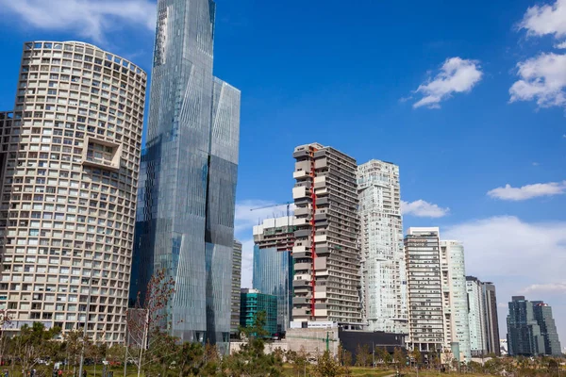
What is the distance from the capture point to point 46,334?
253 ft

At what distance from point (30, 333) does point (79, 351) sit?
7.55 metres

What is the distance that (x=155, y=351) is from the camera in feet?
170

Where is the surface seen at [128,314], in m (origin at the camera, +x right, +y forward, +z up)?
(-15.10, 52.59, -12.33)

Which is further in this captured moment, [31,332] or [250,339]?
[31,332]

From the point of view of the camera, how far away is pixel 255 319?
65.6 meters

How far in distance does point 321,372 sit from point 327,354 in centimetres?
731

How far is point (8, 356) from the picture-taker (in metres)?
75.8

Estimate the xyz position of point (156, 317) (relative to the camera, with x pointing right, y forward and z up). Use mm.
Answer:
(-10831, 45844, -10992)

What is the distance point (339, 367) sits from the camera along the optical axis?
5628 cm

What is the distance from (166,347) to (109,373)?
20.9 meters

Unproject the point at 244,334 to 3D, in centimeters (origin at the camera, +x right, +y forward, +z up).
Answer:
(-457, 6419, -1742)

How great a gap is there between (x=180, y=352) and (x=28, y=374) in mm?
18170

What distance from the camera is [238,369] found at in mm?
59438

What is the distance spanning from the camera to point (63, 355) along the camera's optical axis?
7869cm

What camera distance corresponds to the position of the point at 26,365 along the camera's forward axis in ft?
188

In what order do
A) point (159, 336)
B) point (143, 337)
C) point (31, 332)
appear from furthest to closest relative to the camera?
point (31, 332) > point (159, 336) > point (143, 337)

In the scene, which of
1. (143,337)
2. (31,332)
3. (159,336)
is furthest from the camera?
(31,332)

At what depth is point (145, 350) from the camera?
45.8m

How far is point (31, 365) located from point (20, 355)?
723 centimetres

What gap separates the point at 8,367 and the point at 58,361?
8216 millimetres
